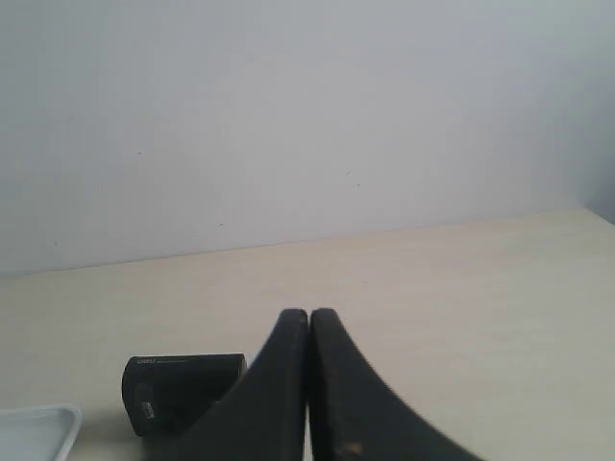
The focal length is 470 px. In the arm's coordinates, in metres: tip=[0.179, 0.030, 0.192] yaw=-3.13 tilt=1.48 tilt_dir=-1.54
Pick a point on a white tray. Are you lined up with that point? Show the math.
White tray: at (36, 432)
Going straight down, the gripper lands: below the image
Error right in the image ≈ -0.260 m
Error up in the image ≈ 0.192 m
Image right, in the arm's axes = (cos(yaw), sin(yaw)) = (cos(-3.13), sin(-3.13)) = (-1.000, -0.012)
Image up, in the arm's axes = (-sin(yaw), cos(yaw)) = (0.012, -1.000)
Move = error right × image right + error up × image up = -0.260 × (-1.000, -0.012) + 0.192 × (0.012, -1.000) = (0.262, -0.189) m
New position = tip + move = (0.179, 0.030) + (0.262, -0.189) = (0.441, -0.159) m
Distance to move = √(0.262² + (-0.189)²) = 0.323 m
Lined up (within 0.02 m)? 0.323 ≥ 0.02, so no
